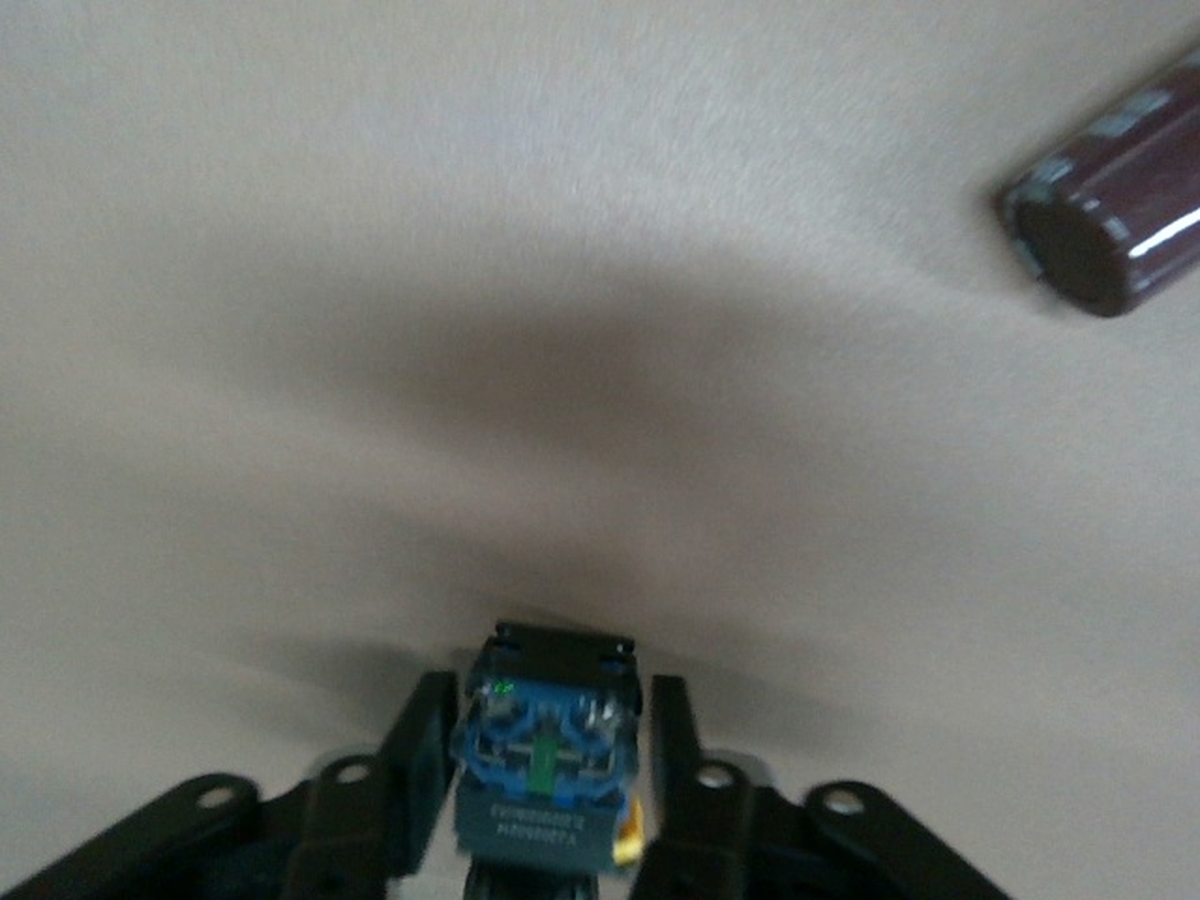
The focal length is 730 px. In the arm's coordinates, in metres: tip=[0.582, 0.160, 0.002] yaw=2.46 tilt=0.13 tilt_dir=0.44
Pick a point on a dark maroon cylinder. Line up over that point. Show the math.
Dark maroon cylinder: pixel (1101, 216)
Spot straight below the gripper: (556, 717)
Error right in the picture ~ 0.091 m
Error up in the picture ~ 0.105 m
Picture right, in the arm's axes = (cos(yaw), sin(yaw)) = (cos(2.46), sin(2.46)) = (-0.777, 0.630)
Picture up, in the arm's axes = (-sin(yaw), cos(yaw)) = (-0.630, -0.777)
Move = error right * picture right + error up * picture up = 0.091 * (-0.777, 0.630) + 0.105 * (-0.630, -0.777) = (-0.137, -0.024) m
Target = tip + move = (0.582, 0.160) + (-0.137, -0.024) = (0.445, 0.136) m
Distance to move = sqrt((-0.137)**2 + (-0.024)**2) = 0.139 m
Lined up to begin with (within 0.02 m)? 0.139 >= 0.02, so no
